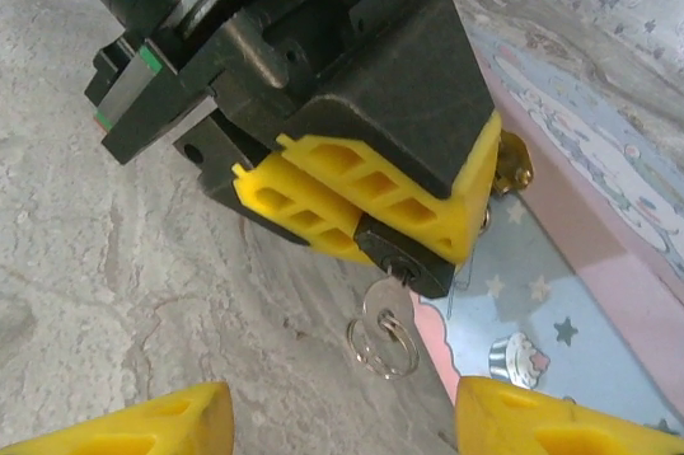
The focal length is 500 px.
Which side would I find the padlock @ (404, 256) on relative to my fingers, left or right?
right
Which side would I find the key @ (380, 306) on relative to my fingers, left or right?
right
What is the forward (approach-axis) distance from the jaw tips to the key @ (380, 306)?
4.4 in
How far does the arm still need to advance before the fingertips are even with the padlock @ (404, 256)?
1.8 in
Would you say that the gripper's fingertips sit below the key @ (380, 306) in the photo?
yes
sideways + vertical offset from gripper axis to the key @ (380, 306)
right: 0.7 in, down: 2.3 in
